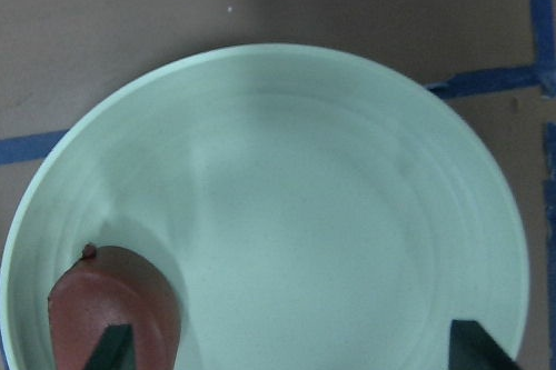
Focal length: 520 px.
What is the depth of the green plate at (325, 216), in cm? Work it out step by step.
Actual span ≈ 18.9 cm
Edge pixels: (10, 230), (522, 230)
Apparent span = 522 − 10 = 512 px
Depth = focal length × actual span ÷ apparent span = 520 × 18.9 ÷ 512 = 19.2 cm
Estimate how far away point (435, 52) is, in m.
0.21
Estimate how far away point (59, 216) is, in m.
0.19
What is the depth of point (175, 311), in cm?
19.4
